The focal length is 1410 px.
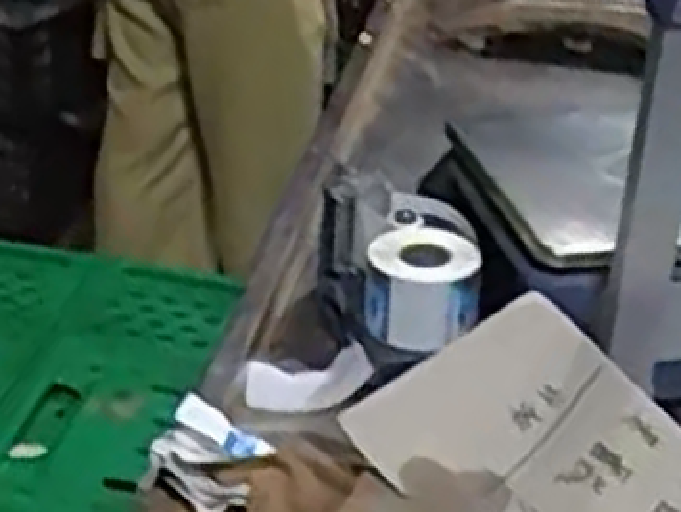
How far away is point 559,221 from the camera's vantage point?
107.1 centimetres

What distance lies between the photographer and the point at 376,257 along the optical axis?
3.530ft

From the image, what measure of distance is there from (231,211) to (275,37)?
10.63 inches

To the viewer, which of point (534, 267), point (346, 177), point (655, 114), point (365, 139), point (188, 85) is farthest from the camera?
point (188, 85)

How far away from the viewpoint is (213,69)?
2.07 m

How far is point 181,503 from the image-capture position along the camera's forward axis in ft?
3.00

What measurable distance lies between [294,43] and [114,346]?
0.82 metres

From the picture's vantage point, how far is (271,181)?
6.728 feet

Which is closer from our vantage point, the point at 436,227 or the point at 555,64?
the point at 436,227

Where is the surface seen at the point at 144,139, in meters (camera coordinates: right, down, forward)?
(-0.292, -0.175, 2.140)

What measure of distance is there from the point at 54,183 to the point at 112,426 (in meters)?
1.34

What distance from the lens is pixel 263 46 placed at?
202.8 cm

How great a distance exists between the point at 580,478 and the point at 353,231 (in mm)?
318

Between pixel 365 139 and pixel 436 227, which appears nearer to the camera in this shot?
pixel 436 227

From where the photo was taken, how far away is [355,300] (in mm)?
1120

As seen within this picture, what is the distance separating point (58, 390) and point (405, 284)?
361mm

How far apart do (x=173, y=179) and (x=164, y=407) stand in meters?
0.97

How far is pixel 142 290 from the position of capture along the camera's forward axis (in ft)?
4.53

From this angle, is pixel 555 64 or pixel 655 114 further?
pixel 555 64

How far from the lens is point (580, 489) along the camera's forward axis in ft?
3.00

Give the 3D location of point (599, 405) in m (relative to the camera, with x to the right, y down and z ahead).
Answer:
(0.176, 0.102, 0.951)

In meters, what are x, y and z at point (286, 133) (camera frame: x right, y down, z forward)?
(-0.076, -0.175, 2.021)

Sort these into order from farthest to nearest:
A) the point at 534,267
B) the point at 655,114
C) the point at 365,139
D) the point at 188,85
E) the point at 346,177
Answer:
the point at 188,85, the point at 365,139, the point at 346,177, the point at 534,267, the point at 655,114
